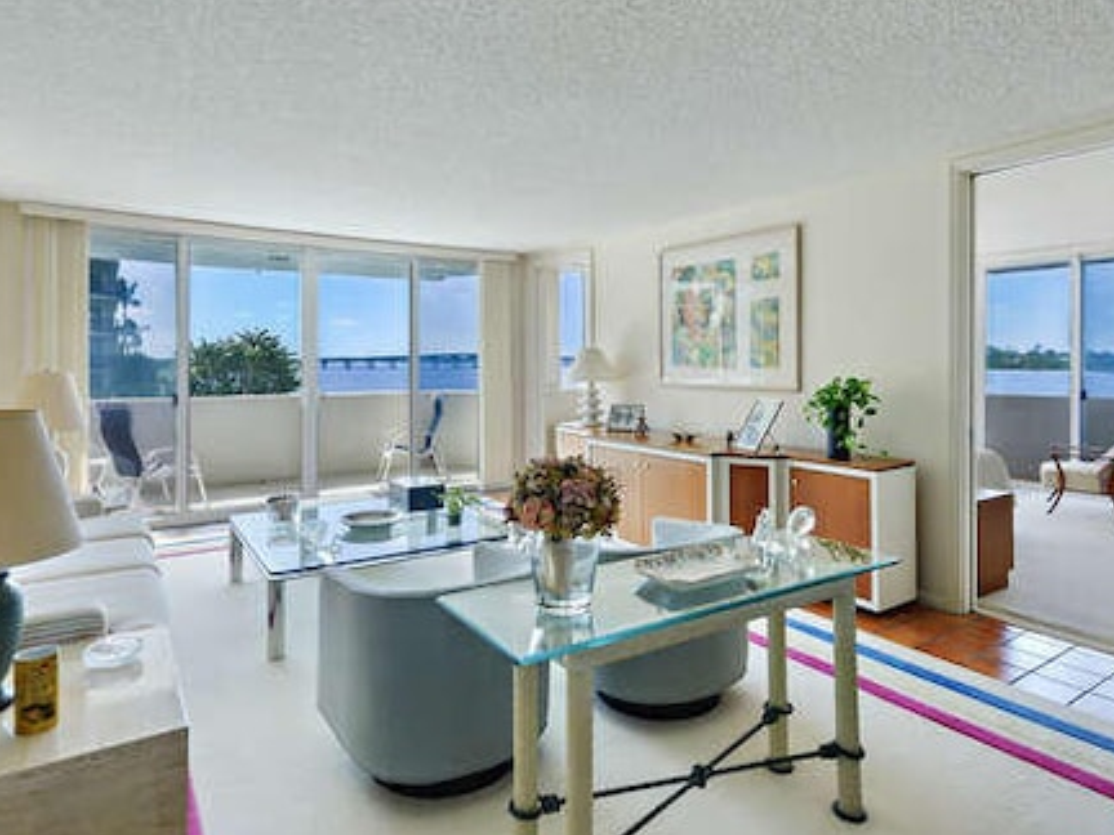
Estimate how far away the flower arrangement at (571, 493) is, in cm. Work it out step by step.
Edge pixels: (509, 500), (621, 500)
Physical size: about 27.4 cm
Apparent size = 621 - 509 = 112 px
Focal length: about 730 px
Depth = focal length * physical size / apparent size = 730 * 27.4 / 112 = 178.6 cm
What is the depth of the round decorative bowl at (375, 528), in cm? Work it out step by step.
Edge pixels: (342, 522), (400, 522)
Physical size: about 29.3 cm
Apparent size = 400 - 342 = 58 px
Depth = focal length * physical size / apparent size = 730 * 29.3 / 58 = 368.8 cm
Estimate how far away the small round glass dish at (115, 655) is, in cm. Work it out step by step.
Edge pixels: (83, 653), (142, 652)
Physical size: about 16.7 cm
Apparent size = sqrt((142 - 83)^2 + (653 - 652)^2) = 59 px
Depth = focal length * physical size / apparent size = 730 * 16.7 / 59 = 206.6 cm
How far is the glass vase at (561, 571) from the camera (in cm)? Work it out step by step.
Edge pixels: (566, 538), (566, 615)
Physical size: about 19.1 cm
Apparent size = 615 - 538 = 77 px
Depth = focal length * physical size / apparent size = 730 * 19.1 / 77 = 181.1 cm
